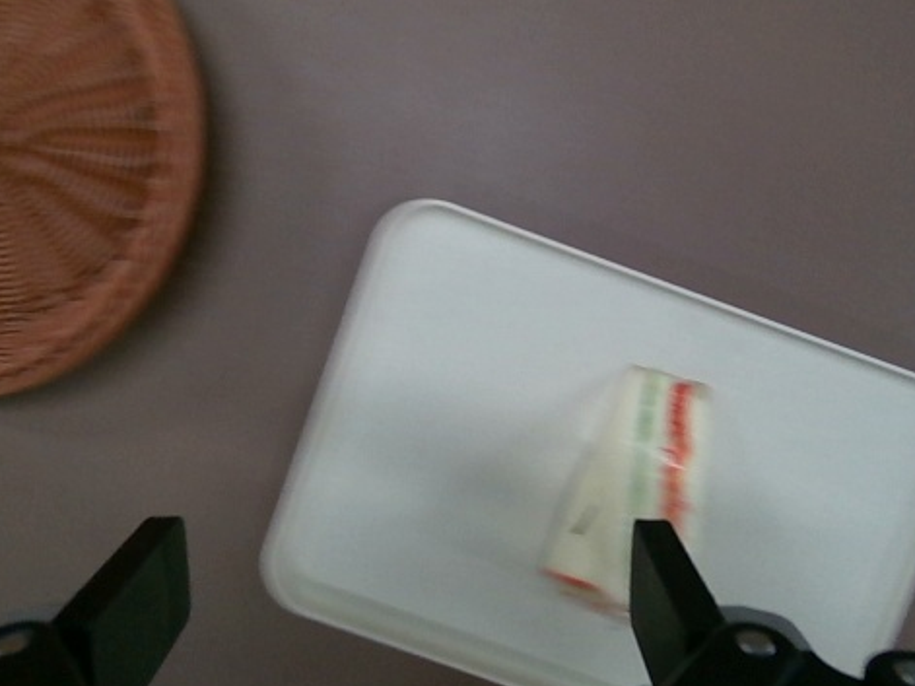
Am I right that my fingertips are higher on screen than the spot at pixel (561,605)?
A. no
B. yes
B. yes

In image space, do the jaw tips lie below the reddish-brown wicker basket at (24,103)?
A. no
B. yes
B. yes

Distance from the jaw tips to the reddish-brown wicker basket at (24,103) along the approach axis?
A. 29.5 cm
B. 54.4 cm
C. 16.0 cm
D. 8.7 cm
A. 29.5 cm

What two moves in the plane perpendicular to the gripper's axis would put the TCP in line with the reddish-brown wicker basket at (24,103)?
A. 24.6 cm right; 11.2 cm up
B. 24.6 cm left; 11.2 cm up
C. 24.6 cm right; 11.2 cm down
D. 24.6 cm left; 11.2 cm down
B. 24.6 cm left; 11.2 cm up

